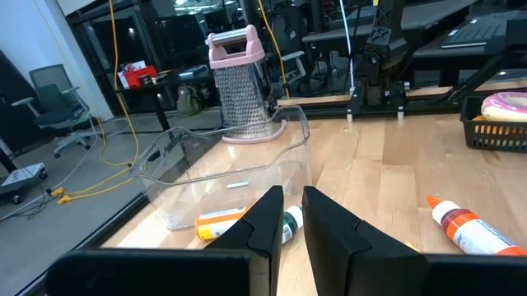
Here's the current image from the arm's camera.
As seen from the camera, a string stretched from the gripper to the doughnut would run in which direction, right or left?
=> right
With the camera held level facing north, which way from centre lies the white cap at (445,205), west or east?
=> east
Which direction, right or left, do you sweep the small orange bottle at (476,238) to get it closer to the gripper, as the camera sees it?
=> left
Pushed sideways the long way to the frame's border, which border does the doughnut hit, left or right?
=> left
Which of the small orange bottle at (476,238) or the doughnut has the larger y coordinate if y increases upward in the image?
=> the doughnut
